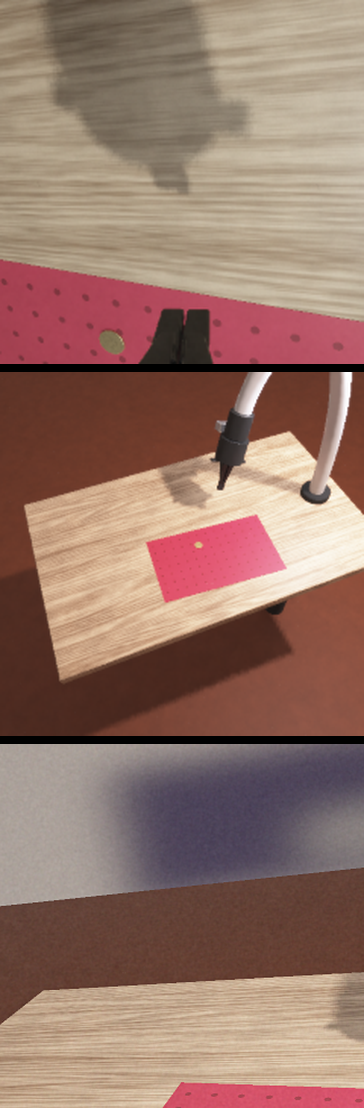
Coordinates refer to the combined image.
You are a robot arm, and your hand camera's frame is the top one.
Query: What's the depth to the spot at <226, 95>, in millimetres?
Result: 204 mm
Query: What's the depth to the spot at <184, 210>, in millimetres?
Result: 235 mm
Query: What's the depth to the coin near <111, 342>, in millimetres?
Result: 292 mm
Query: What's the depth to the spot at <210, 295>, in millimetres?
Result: 247 mm
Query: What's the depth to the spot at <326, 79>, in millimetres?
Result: 182 mm
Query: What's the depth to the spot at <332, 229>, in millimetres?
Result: 203 mm
